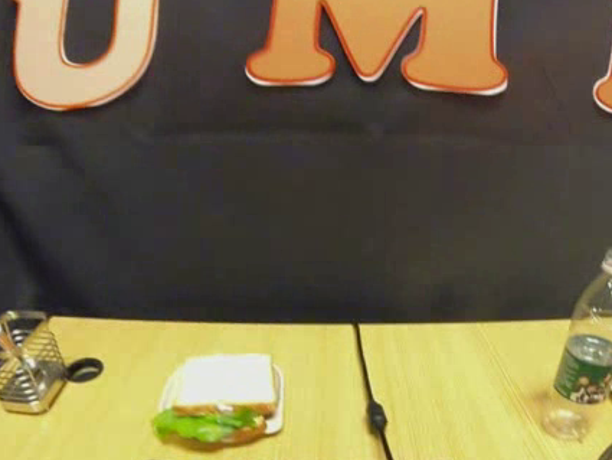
<question>please estimate depth for the surface at (496, 292)</question>
<answer>62.7 centimeters.</answer>
<question>Does the surface at (169, 227) sit beyond the 33 centimeters mark from the camera? (yes/no)</question>
<answer>yes</answer>
<question>I need the actual distance from the surface at (169, 227) to the surface at (157, 139), not the on-screen one.</question>
<answer>That's roughly 14.5 centimeters.</answer>
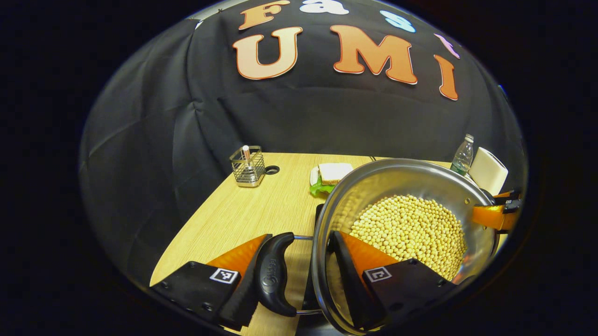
<question>please estimate depth for the surface at (365, 112)</question>
<answer>47.9 centimeters.</answer>
<question>Does the surface at (344, 264) sit beyond the 3 centimeters mark from the camera? (yes/no)</question>
<answer>yes</answer>
<question>I need the actual distance from the surface at (252, 100) to the surface at (266, 174), not the on-screen one.</question>
<answer>That's roughly 35.6 centimeters.</answer>
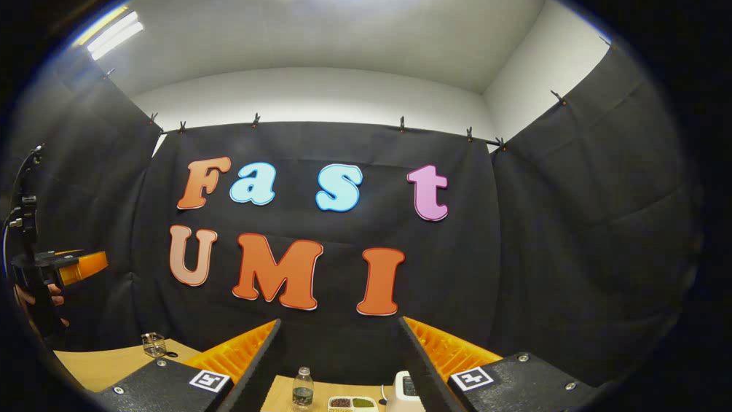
<question>please estimate depth for the surface at (233, 154)</question>
<answer>98.2 centimeters.</answer>
<question>Does the surface at (207, 103) sit beyond the 440 centimeters mark from the camera? (yes/no)</question>
<answer>no</answer>
<question>I need the actual distance from the surface at (285, 117) to the surface at (233, 154), not the on-screen one.</question>
<answer>That's roughly 110.4 centimeters.</answer>
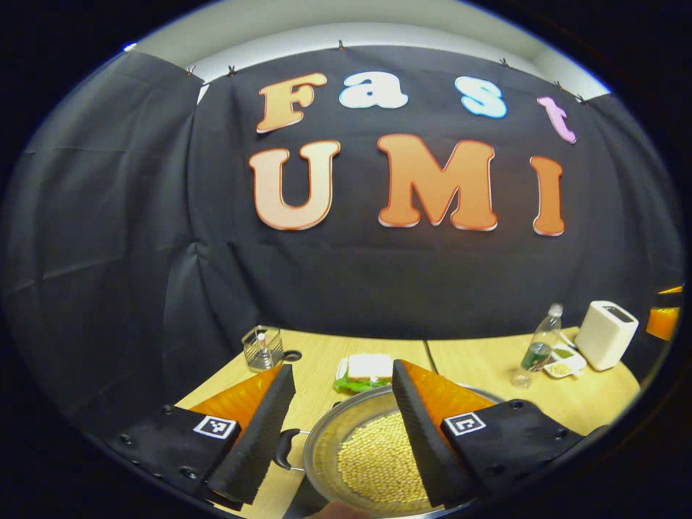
<question>please estimate depth for the surface at (220, 133)</question>
<answer>63.8 centimeters.</answer>
<question>Does the surface at (199, 319) sit beyond the 28 centimeters mark from the camera? (yes/no)</question>
<answer>yes</answer>
<question>I need the actual distance from the surface at (213, 227) to the surface at (455, 316), not the on-screen one.</question>
<answer>That's roughly 84.2 centimeters.</answer>
